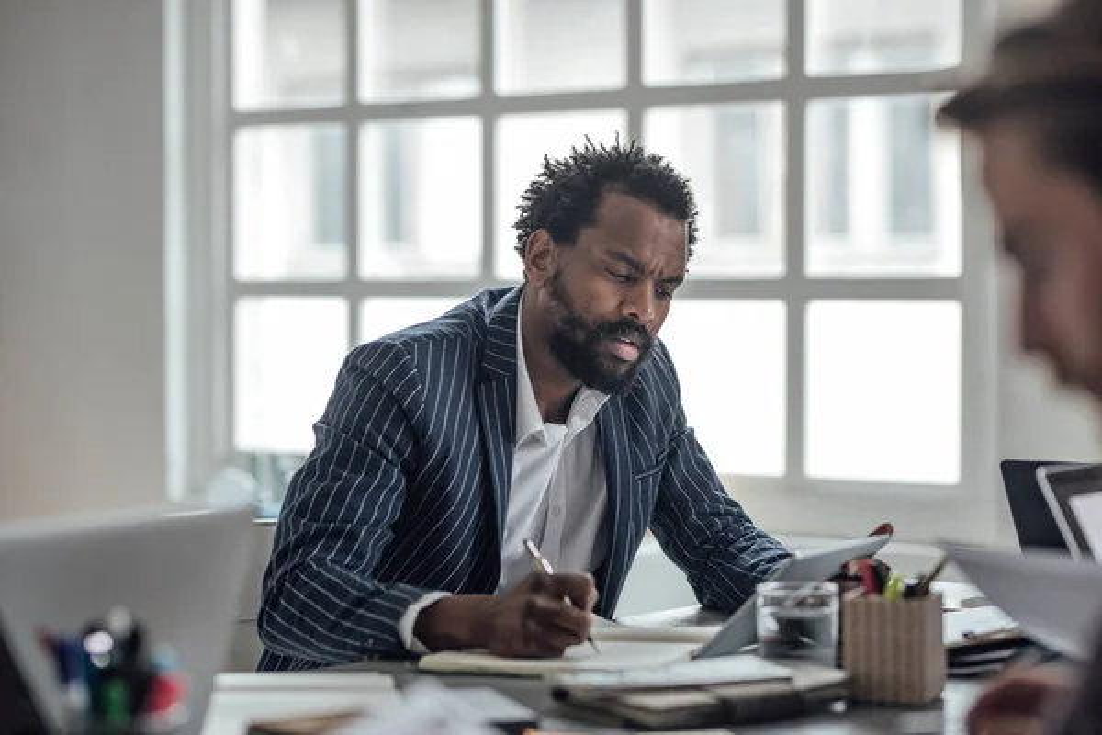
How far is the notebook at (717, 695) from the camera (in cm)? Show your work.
Edge pixels: (558, 703), (848, 673)
Physical span ≈ 26.8 cm
Span in pixels = √((848 - 558)² + (703 - 673)²) = 292 px
Focal length ≈ 2710 px
Distance from the camera = focal length · physical span / span in pixels = 2710 · 26.8 / 292 = 248.7 cm
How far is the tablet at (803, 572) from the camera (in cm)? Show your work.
Edge pixels: (709, 657), (875, 533)
Physical span ≈ 21.4 cm
Span in pixels = √((875 - 709)² + (657 - 533)²) = 207 px
Distance from the camera = focal length · physical span / span in pixels = 2710 · 21.4 / 207 = 280.2 cm
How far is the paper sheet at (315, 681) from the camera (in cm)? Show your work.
Edge pixels: (214, 681), (394, 681)
Physical span ≈ 17.5 cm
Span in pixels = 394 - 214 = 180 px
Distance from the camera = focal length · physical span / span in pixels = 2710 · 17.5 / 180 = 263.5 cm
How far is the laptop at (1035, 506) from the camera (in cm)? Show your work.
Edge pixels: (1036, 460), (1036, 548)
Physical span ≈ 9.7 cm
Span in pixels = 548 - 460 = 88 px
Distance from the camera = focal length · physical span / span in pixels = 2710 · 9.7 / 88 = 298.7 cm
